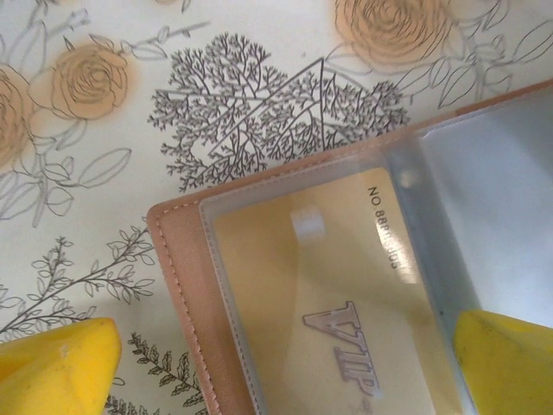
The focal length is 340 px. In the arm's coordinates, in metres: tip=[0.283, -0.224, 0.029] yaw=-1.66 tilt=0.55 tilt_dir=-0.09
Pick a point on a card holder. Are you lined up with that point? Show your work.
Card holder: at (321, 274)
Where the gripper would land: (285, 326)
Offset right in the picture ≈ 0.011 m
Offset up in the picture ≈ 0.015 m
Picture right, in the arm's axes = (cos(yaw), sin(yaw)) = (cos(-1.66), sin(-1.66)) = (-0.089, -0.996)
Picture up, in the arm's axes = (-sin(yaw), cos(yaw)) = (0.996, -0.089)
Move = offset right × picture right + offset up × picture up = 0.011 × (-0.089, -0.996) + 0.015 × (0.996, -0.089) = (0.014, -0.012) m
Goal = tip + move = (0.283, -0.224) + (0.014, -0.012) = (0.297, -0.236) m
Distance to move = √(0.014² + (-0.012)²) = 0.018 m
Lined up (within 0.02 m)? 0.018 < 0.02, so yes
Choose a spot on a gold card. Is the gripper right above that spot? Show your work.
Gold card: at (334, 316)
Where the gripper would land: (285, 326)
Offset right in the picture ≈ 0.014 m
Offset up in the picture ≈ 0.002 m
Picture right, in the arm's axes = (cos(yaw), sin(yaw)) = (cos(-1.66), sin(-1.66)) = (-0.089, -0.996)
Picture up, in the arm's axes = (-sin(yaw), cos(yaw)) = (0.996, -0.089)
Move = offset right × picture right + offset up × picture up = 0.014 × (-0.089, -0.996) + 0.002 × (0.996, -0.089) = (0.001, -0.014) m
Goal = tip + move = (0.283, -0.224) + (0.001, -0.014) = (0.284, -0.238) m
Distance to move = √(0.001² + (-0.014)²) = 0.014 m
Lined up (within 0.02 m)? 0.014 < 0.02, so yes
